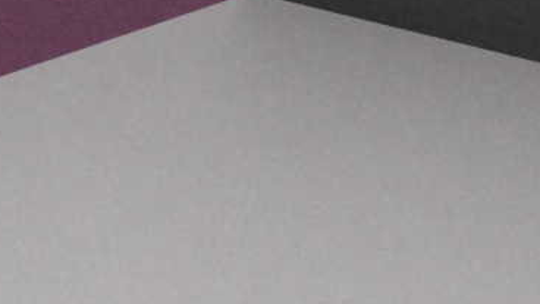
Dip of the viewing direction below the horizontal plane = 21°
